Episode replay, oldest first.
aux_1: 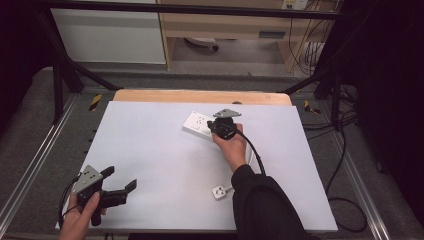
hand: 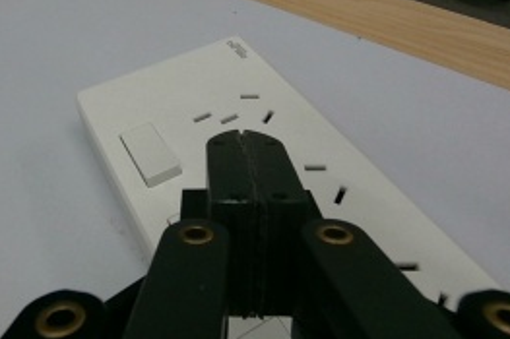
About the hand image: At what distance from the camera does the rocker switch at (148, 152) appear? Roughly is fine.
Roughly 0.16 m.
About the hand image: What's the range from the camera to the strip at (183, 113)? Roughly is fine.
Roughly 0.17 m.
